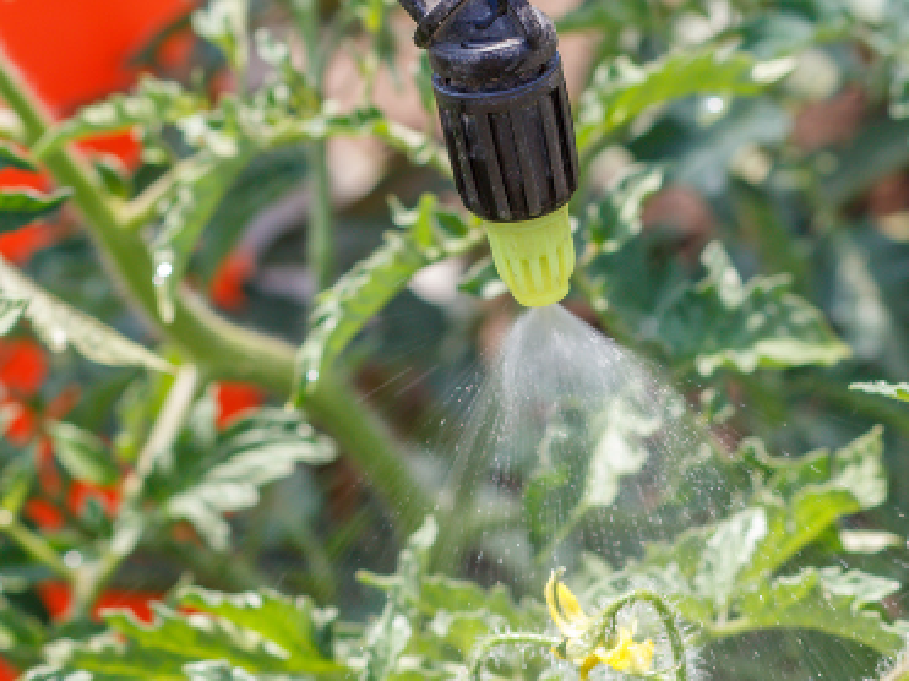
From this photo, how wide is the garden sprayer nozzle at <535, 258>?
1.6 centimeters

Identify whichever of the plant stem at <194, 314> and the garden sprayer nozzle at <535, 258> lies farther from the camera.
The plant stem

